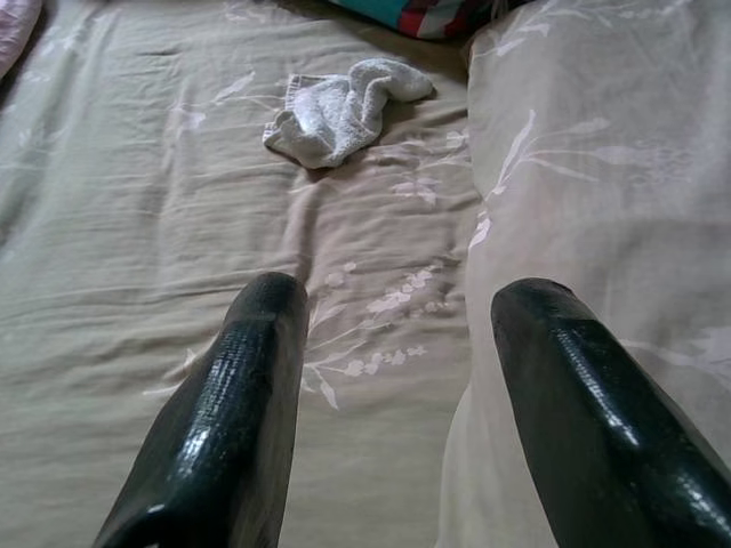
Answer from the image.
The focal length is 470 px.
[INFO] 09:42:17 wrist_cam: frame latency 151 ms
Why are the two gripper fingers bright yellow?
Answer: The gripper fingers aren't yellow; they are dark, close to black.
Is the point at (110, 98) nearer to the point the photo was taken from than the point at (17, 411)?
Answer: no
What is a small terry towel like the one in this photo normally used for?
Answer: Wiping or drying things
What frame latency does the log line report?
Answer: 151 ms
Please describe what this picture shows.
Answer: Two dark, shiny gripper fingers reach over beige fabric with a pale leafy pattern, with a crumpled whitish towel lying ahead of them and some colorful fabric at the top edge.
